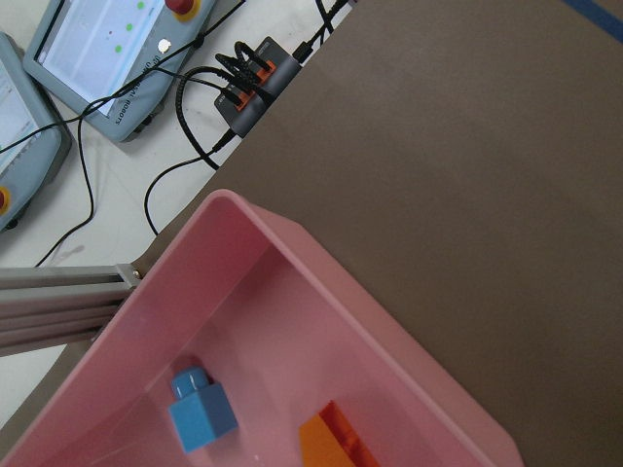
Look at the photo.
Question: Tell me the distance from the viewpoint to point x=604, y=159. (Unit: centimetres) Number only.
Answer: 27.8

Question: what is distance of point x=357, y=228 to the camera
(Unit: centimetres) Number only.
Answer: 33.2

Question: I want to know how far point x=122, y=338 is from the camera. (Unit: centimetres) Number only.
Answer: 29.9

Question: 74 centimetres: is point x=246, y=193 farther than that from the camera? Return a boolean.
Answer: false

